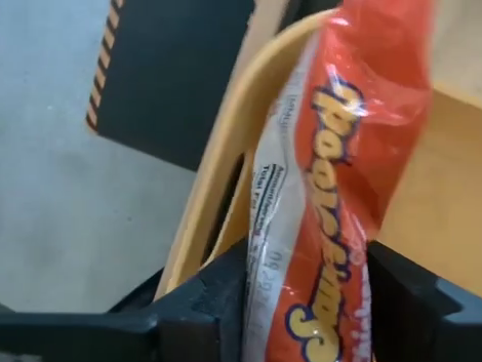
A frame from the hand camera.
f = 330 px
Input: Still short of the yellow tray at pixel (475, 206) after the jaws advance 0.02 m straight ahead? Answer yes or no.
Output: yes
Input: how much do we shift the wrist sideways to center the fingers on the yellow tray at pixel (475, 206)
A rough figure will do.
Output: From here, 9 cm right.
